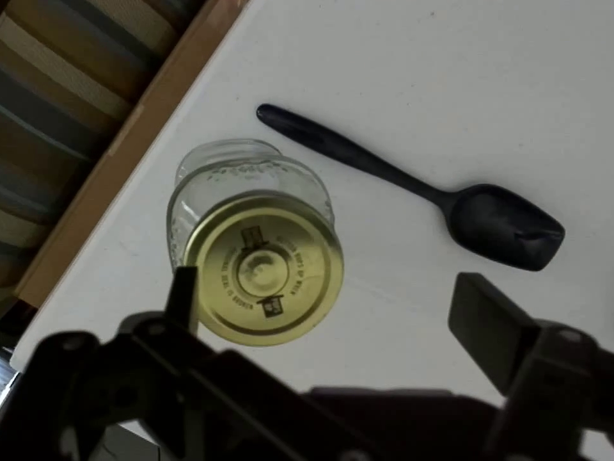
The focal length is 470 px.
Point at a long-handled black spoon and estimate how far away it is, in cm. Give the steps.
Position in the image: (425, 191)
Opposite edges: (256, 111), (556, 252)
Size in pixels = √((556 - 256)² + (252 - 111)²) = 331 px
Real size ≈ 24.7 cm
Depth = focal length × real size / size in pixels = 470 × 24.7 / 331 = 35.1 cm
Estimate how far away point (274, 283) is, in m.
0.185
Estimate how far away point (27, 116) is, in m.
0.375
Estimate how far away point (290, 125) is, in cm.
33.5
